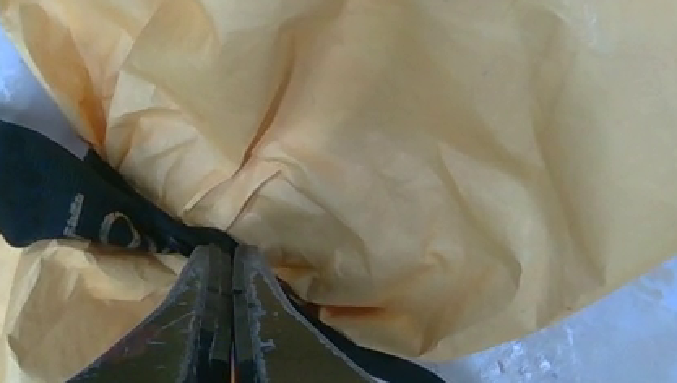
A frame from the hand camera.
the surface at (161, 39) camera range	13.5 cm
the surface at (466, 257) depth value	14.2 cm
camera-to-surface at (609, 124) distance	12.7 cm
the surface at (62, 255) range from camera	14.7 cm
the surface at (379, 138) camera distance	13.8 cm
distance between the surface at (466, 257) and the surface at (62, 255)	8.5 cm
the surface at (333, 307) depth value	15.6 cm
3D dist the surface at (333, 307) to the surface at (609, 124)	6.7 cm
